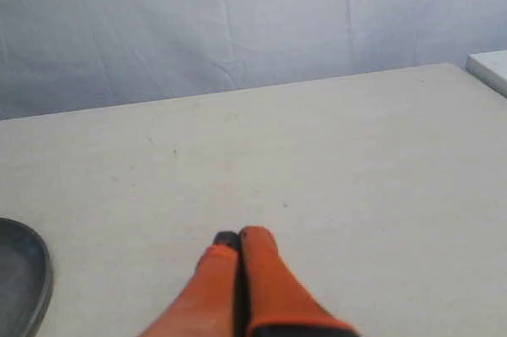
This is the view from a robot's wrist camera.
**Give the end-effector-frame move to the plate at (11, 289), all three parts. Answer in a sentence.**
Go 19 cm left, 16 cm down and 19 cm forward.

